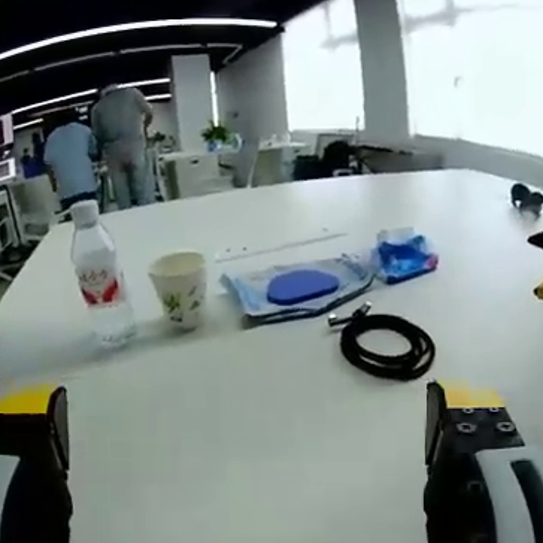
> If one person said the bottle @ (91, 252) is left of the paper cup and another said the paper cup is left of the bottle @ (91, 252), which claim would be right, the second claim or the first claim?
the first claim
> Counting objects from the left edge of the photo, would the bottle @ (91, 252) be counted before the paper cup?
yes
